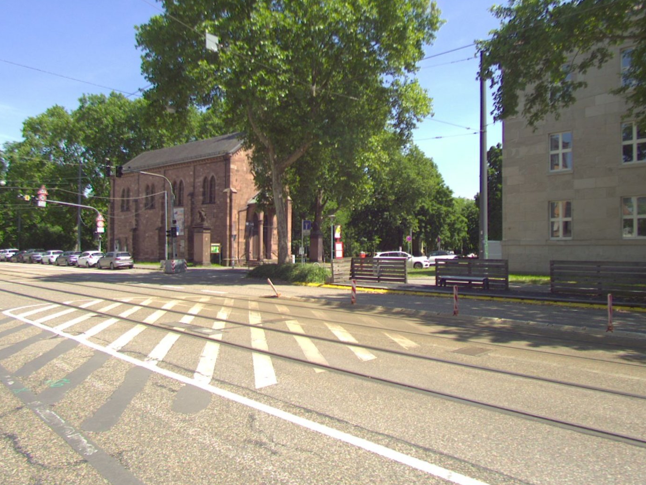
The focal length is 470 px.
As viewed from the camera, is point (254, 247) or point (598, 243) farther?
point (254, 247)

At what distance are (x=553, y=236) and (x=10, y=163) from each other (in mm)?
85043

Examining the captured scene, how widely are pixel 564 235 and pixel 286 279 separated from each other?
47.9 ft

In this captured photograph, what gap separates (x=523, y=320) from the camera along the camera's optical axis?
31.3 feet

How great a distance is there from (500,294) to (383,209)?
5840 centimetres

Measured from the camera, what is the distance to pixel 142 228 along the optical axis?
4835cm

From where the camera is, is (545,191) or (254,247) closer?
(545,191)

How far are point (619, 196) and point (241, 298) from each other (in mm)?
19606

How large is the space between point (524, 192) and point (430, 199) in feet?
130

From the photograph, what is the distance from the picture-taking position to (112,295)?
13.9 meters

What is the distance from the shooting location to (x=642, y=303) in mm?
13564

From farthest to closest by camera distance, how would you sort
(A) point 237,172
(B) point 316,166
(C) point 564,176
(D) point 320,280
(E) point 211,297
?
1. (A) point 237,172
2. (B) point 316,166
3. (C) point 564,176
4. (D) point 320,280
5. (E) point 211,297

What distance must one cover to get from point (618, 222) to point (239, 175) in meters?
29.2

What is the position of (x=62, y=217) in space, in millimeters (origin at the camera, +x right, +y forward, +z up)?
(-35373, 62515, 3207)

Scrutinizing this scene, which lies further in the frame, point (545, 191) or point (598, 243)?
point (545, 191)

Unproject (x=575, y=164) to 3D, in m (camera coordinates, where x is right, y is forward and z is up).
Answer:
(12.84, 24.35, 3.88)

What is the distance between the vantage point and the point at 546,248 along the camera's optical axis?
25.2 m

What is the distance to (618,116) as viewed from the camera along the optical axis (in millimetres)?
23055

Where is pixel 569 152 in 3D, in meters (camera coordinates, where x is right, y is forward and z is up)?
(14.76, 28.70, 5.27)

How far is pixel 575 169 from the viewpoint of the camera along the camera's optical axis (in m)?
24.3

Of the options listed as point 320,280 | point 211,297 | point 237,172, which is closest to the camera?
point 211,297

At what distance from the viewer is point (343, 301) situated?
12.8 m

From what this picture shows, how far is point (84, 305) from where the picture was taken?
11.3 m
